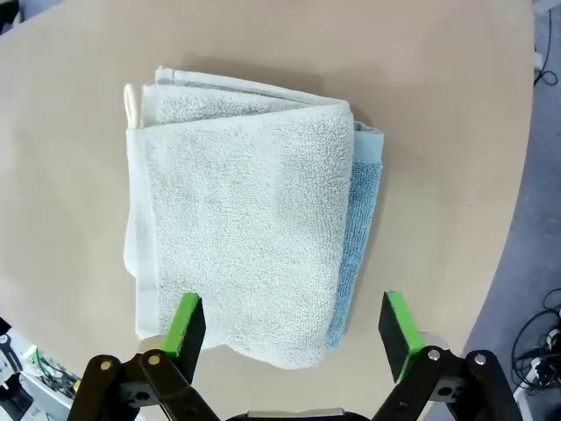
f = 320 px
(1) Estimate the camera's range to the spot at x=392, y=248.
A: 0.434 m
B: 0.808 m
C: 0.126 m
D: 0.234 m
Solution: D: 0.234 m
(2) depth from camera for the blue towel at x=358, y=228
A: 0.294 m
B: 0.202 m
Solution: B: 0.202 m
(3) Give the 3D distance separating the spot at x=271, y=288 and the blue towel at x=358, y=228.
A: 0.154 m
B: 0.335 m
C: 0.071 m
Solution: C: 0.071 m
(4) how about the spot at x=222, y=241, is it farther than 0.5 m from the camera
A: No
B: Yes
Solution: A: No
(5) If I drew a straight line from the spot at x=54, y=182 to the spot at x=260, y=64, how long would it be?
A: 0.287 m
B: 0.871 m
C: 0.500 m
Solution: A: 0.287 m
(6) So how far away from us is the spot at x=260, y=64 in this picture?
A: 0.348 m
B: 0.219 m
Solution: B: 0.219 m
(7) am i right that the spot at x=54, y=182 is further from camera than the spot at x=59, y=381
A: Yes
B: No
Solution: B: No
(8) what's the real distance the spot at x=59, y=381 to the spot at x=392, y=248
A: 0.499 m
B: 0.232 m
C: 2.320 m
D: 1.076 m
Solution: D: 1.076 m
